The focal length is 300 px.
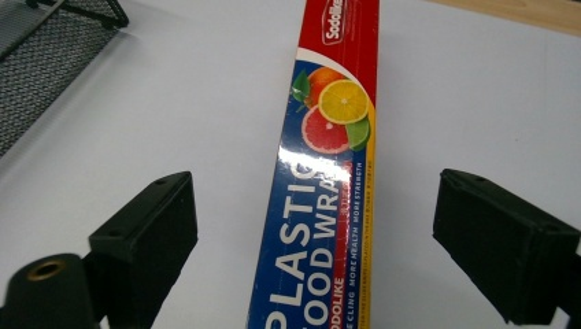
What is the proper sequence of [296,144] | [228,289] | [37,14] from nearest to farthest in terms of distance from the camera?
[296,144]
[228,289]
[37,14]

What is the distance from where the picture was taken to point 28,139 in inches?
9.81

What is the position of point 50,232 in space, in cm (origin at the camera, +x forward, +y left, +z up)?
(21.3, 17.3, -4.9)

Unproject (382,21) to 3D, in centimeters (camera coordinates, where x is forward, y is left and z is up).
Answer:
(27.6, -8.7, 13.3)

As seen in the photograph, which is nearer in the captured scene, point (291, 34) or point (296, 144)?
point (296, 144)

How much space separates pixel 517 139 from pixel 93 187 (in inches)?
12.54

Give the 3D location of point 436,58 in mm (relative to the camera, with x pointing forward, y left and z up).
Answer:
(253, -125, 91)

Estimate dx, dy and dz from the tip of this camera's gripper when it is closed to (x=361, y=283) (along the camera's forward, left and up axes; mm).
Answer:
(16, -22, -45)

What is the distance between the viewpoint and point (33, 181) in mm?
232

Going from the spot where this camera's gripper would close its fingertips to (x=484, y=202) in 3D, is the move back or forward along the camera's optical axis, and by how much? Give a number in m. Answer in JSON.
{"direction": "back", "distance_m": 0.037}

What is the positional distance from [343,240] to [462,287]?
0.326ft

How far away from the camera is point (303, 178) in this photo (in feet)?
0.501

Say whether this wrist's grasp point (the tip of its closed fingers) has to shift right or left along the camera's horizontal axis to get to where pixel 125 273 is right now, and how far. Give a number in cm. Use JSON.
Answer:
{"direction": "left", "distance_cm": 4.2}

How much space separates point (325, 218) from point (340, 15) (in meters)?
0.143

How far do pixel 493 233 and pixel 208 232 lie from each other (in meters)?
0.171

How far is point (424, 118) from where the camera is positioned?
229mm

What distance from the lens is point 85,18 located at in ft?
0.876

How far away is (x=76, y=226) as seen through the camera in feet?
0.701

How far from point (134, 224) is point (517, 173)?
9.40 inches

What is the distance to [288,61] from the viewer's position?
26.5 centimetres

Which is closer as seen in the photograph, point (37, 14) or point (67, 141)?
point (67, 141)

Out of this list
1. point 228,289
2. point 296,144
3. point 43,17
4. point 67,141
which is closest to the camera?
point 296,144

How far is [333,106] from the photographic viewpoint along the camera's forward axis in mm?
171

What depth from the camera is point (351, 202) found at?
14.5cm

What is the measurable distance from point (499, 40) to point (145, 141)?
1.020 ft

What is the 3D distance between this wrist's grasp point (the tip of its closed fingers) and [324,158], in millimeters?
46

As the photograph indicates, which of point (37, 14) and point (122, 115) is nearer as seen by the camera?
point (122, 115)
